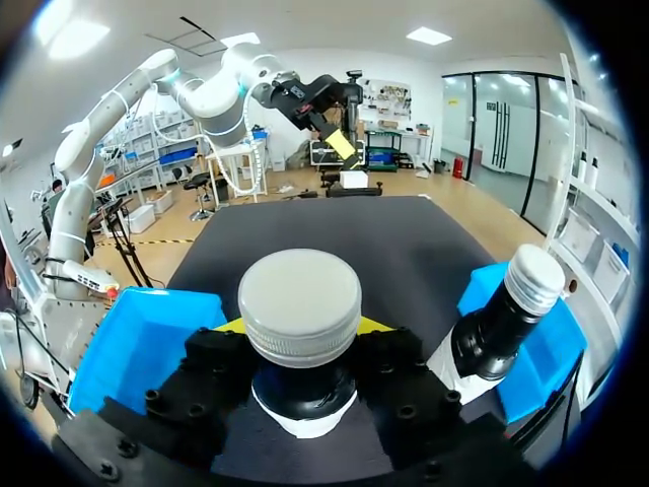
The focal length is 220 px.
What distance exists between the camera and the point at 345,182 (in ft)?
7.81

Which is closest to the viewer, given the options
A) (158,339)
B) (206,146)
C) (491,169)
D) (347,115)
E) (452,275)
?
(158,339)

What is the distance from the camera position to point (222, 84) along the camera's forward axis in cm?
31.3

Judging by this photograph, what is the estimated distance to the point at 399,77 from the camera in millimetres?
3182

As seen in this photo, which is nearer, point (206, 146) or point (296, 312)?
point (296, 312)

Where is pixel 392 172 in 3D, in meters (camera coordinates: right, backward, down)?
(1.431, -3.544, -1.162)

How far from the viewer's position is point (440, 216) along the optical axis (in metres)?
0.52

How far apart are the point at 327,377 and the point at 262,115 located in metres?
4.22

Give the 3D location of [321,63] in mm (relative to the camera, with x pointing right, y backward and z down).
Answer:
(168, -3046, -3278)

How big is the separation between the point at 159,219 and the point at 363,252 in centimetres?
281.8

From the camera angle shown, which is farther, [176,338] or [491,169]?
[491,169]

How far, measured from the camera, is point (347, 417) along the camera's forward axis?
0.528ft

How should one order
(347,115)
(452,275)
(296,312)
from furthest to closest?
(347,115) > (452,275) > (296,312)

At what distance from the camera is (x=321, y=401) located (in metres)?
0.08

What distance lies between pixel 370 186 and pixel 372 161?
0.95 metres

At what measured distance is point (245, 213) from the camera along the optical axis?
0.57 meters

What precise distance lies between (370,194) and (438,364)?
7.918 ft

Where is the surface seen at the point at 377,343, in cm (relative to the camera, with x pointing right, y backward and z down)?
(2.6, -7.7, 4.3)

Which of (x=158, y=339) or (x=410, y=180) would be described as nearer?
(x=158, y=339)

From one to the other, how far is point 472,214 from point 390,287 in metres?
2.68

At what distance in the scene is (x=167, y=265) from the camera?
151.2cm

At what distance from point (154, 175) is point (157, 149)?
49.08 inches

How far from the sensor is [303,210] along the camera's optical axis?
567mm
